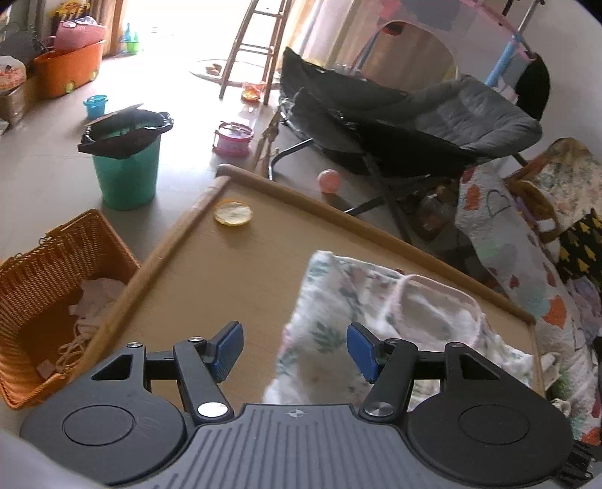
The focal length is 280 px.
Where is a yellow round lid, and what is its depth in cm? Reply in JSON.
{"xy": [232, 213], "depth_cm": 24.3}
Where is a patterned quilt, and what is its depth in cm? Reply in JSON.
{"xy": [507, 244], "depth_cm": 73.5}
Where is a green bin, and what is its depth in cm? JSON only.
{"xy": [126, 169], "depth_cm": 62.8}
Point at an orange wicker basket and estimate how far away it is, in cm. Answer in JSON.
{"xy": [57, 293], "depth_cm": 49.3}
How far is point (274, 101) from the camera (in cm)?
152.7
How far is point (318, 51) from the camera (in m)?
1.342
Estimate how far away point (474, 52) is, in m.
0.773
